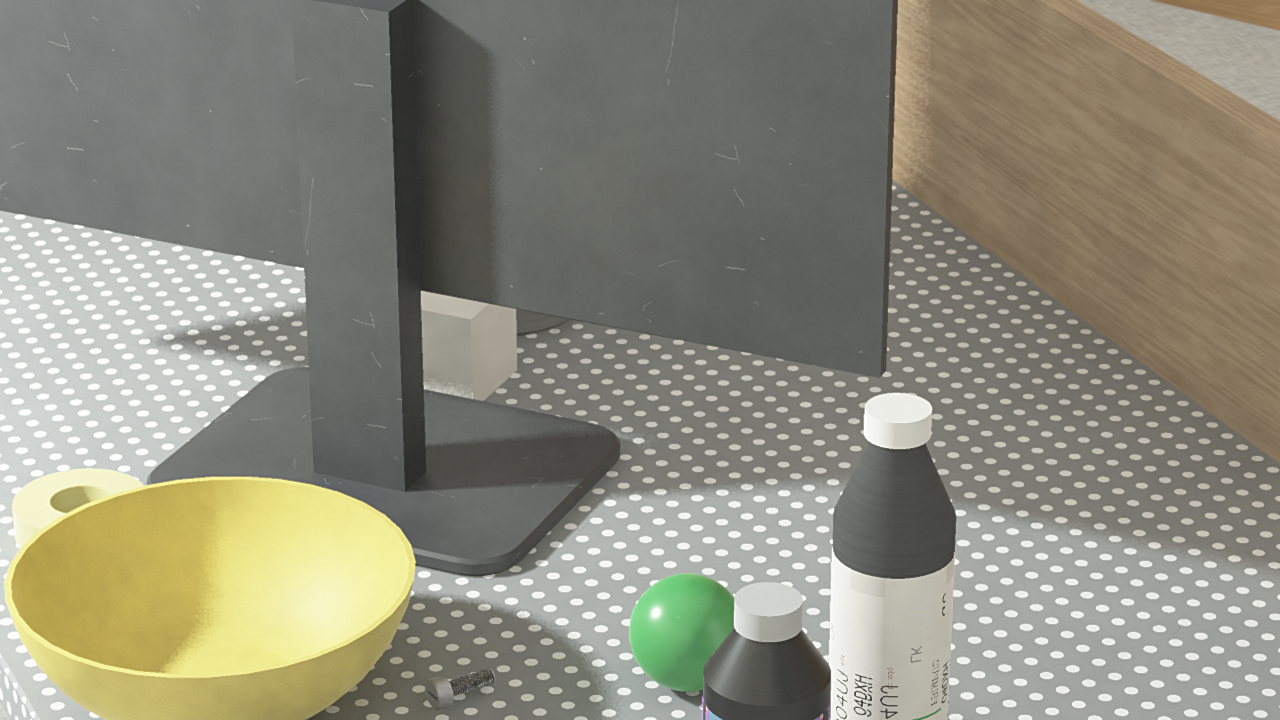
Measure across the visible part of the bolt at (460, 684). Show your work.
Real size ≈ 3.6 cm
Edge pixels: (427, 696), (494, 674)
Size in pixels = √((494 - 427)² + (696 - 674)²) = 71 px
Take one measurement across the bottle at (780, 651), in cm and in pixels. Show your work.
Real size ≈ 4.5 cm
Edge pixels: (715, 651), (818, 651)
Size in pixels = 818 - 715 = 103 px
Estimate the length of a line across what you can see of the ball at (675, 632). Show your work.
Real size ≈ 5.5 cm
Edge pixels: (652, 679), (704, 576)
Size in pixels = √((704 - 652)² + (679 - 576)²) = 115 px
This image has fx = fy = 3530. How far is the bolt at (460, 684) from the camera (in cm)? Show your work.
Depth = focal length × real size / size in pixels = 3530 × 3.6 / 71 = 179.0 cm
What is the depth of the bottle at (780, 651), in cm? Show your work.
Depth = focal length × real size / size in pixels = 3530 × 4.5 / 103 = 154.2 cm
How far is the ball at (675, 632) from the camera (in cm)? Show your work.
Depth = focal length × real size / size in pixels = 3530 × 5.5 / 115 = 168.8 cm
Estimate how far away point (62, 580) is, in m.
1.723
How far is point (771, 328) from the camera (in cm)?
176.9
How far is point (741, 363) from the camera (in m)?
2.035
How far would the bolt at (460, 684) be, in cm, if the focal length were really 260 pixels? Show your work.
Depth = focal length × real size / size in pixels = 260 × 3.6 / 71 = 13.2 cm
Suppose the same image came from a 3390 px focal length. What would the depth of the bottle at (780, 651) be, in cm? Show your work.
Depth = focal length × real size / size in pixels = 3390 × 4.5 / 103 = 148.1 cm
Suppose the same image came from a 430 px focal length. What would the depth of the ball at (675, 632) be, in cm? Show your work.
Depth = focal length × real size / size in pixels = 430 × 5.5 / 115 = 20.6 cm
